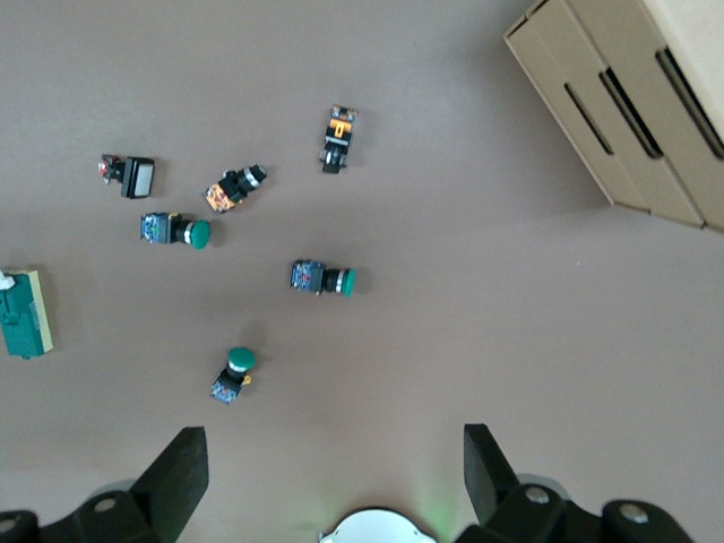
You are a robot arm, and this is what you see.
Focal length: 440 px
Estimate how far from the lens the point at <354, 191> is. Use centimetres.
54.9
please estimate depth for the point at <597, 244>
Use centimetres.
55.0
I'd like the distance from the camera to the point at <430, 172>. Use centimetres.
53.7
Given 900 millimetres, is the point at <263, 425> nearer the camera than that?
yes
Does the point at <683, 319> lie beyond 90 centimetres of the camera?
no
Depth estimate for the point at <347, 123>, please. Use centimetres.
49.5
